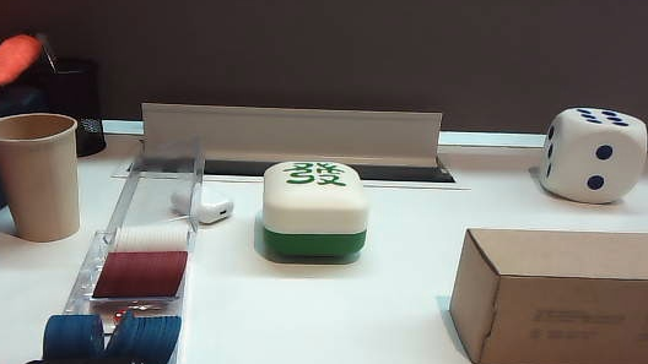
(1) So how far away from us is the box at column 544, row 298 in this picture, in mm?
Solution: about 331 millimeters
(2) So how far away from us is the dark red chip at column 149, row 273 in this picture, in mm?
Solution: about 381 millimeters
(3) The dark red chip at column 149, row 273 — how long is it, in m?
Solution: about 0.055 meters
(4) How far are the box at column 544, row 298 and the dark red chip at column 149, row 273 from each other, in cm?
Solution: about 25.1 centimeters
